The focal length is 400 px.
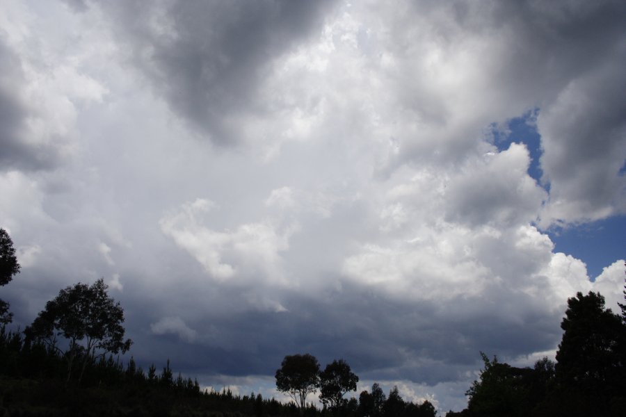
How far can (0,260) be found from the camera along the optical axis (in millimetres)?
31812

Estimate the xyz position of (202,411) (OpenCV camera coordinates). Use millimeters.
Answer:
(-10433, 19253, 37781)

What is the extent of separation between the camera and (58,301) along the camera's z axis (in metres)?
41.8

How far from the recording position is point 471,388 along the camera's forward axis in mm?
44844

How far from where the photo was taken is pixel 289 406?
60.2m

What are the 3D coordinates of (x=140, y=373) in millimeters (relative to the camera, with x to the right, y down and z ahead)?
(-20374, 19551, 47250)

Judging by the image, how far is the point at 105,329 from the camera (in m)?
43.2

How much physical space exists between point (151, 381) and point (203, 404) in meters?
8.45

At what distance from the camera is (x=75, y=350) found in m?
42.9

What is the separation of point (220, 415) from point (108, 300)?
17.4m

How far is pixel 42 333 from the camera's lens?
4403 centimetres

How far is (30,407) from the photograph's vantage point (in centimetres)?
2472

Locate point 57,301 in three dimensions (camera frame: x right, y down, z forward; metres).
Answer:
(-26.83, 9.82, 41.91)

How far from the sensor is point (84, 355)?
1804 inches
